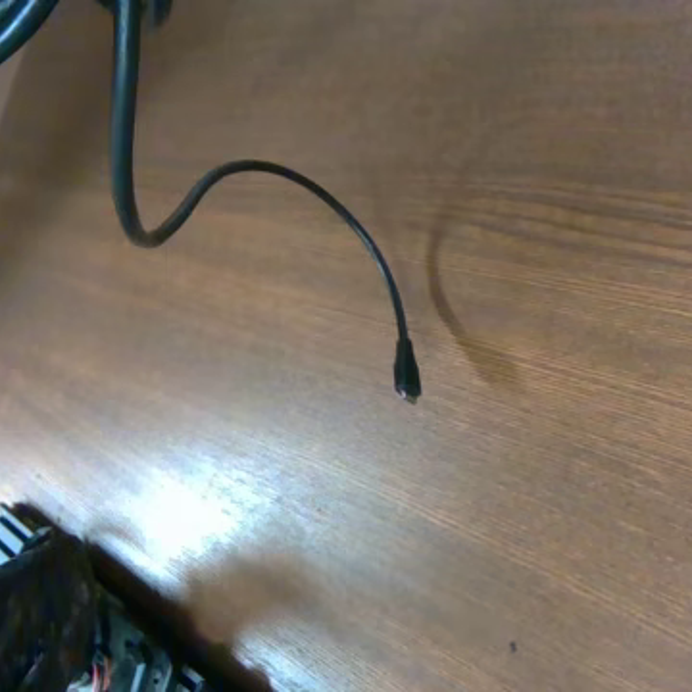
Q: Quick sanity check: is the black plug at pixel 404,356 closer than 12 centimeters to the end effector tips?
A: no
